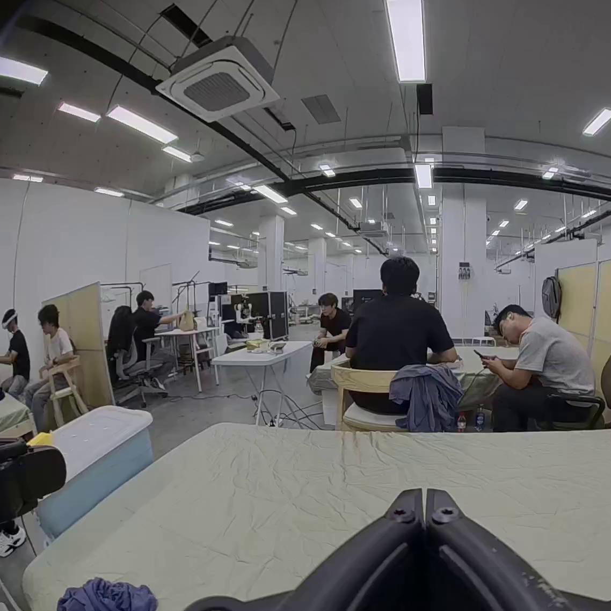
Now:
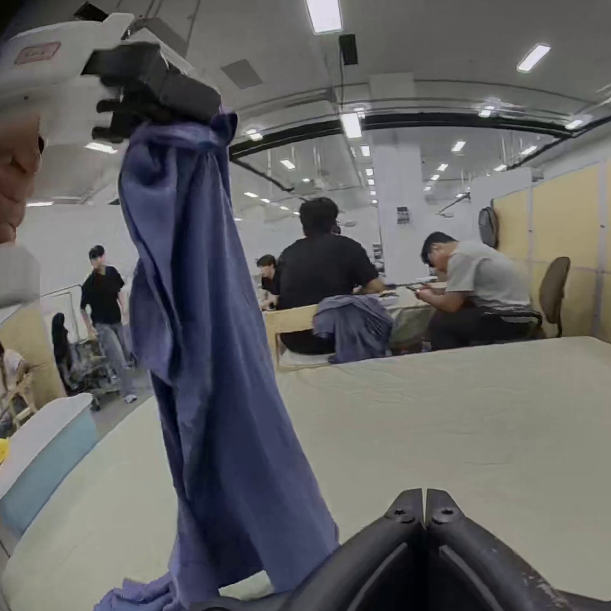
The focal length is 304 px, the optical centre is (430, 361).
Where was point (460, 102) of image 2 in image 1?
[527, 163]
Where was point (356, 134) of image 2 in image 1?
[427, 185]
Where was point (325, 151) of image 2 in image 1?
[393, 196]
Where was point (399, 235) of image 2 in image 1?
[458, 289]
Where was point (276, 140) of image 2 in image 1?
[349, 180]
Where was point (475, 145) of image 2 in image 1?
[537, 205]
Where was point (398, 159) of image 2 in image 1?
[464, 213]
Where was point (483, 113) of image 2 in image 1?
[547, 175]
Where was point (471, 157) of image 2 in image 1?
[533, 216]
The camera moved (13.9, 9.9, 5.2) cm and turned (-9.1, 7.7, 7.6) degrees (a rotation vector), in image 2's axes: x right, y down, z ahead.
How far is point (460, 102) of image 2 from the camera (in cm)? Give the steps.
In image 1: (527, 163)
Lens distortion: too large to triangulate
Estimated depth ≈ 512.3 cm
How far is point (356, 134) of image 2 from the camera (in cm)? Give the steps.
In image 1: (427, 185)
Lens distortion: too large to triangulate
Estimated depth ≈ 465.8 cm
